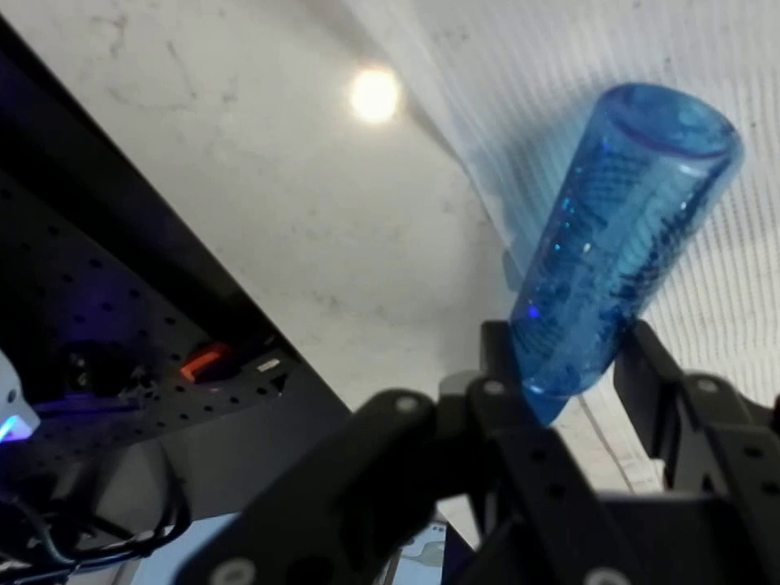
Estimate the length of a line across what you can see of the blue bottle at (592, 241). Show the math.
Real size ≈ 3.0 cm
Opposite edges: (551, 215), (658, 284)
Apparent size = √((658 - 551)² + (284 - 215)²) = 127 px
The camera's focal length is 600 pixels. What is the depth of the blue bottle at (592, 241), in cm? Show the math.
Distance from the camera = focal length · real size / apparent size = 600 · 3.0 / 127 = 14.2 cm
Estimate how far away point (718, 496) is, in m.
0.093
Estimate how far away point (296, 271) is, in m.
0.181
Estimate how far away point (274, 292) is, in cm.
18.9
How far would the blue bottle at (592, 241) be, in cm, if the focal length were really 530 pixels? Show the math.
Distance from the camera = focal length · real size / apparent size = 530 · 3.0 / 127 = 12.5 cm
